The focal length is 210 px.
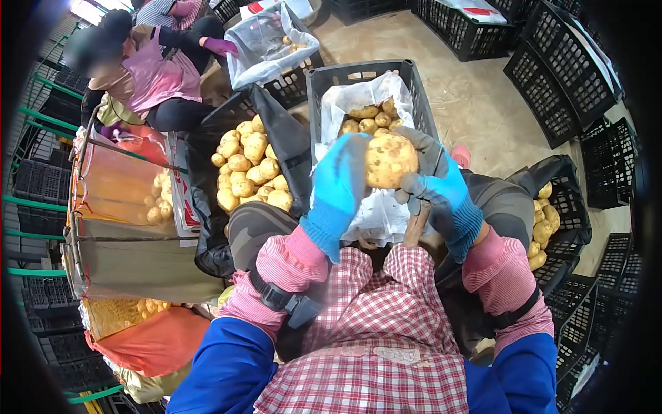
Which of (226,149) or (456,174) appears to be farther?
(226,149)

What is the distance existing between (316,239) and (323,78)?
529 millimetres

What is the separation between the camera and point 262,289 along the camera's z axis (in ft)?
0.915

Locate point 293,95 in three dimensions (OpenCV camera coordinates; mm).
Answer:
(-131, -454, 801)

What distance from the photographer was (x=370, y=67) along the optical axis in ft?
1.790

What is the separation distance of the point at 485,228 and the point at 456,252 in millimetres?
52

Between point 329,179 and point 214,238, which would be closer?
point 329,179

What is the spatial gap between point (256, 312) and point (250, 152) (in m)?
0.524

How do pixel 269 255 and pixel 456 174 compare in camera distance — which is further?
pixel 269 255

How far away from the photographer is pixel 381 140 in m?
0.222

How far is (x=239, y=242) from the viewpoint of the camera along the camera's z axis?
1.132 feet

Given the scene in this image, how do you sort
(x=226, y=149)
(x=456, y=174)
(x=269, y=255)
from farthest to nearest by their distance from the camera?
1. (x=226, y=149)
2. (x=269, y=255)
3. (x=456, y=174)

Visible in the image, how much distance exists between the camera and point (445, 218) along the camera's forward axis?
232 millimetres

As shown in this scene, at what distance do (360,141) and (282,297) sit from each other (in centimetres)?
22.9

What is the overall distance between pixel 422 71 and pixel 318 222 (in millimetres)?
878

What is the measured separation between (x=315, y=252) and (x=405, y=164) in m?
0.161

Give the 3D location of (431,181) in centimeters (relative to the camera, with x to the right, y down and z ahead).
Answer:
(12.4, -2.5, 22.3)

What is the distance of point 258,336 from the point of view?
0.250 meters

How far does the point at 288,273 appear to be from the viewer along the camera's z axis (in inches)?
10.64

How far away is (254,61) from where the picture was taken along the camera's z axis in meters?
0.892

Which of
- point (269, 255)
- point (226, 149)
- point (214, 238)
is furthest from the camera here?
point (226, 149)

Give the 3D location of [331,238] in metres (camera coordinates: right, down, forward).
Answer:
(0.009, 0.043, 0.264)

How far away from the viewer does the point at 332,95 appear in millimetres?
592
